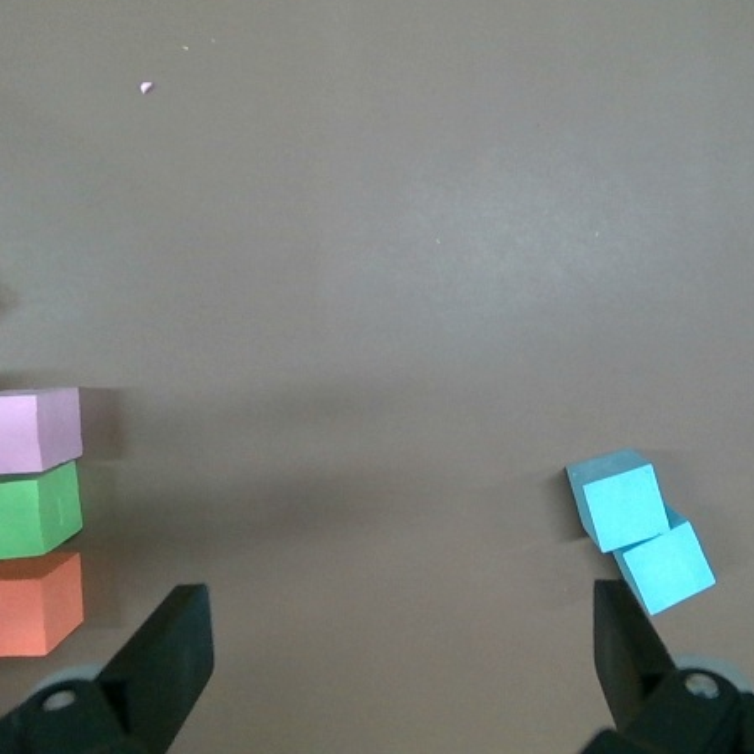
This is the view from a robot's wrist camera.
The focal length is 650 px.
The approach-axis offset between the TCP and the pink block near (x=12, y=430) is 32.1 cm.
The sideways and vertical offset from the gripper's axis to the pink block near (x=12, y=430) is 31.3 cm to the left and 3.5 cm down.
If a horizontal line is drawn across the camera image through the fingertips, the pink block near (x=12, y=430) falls above it.
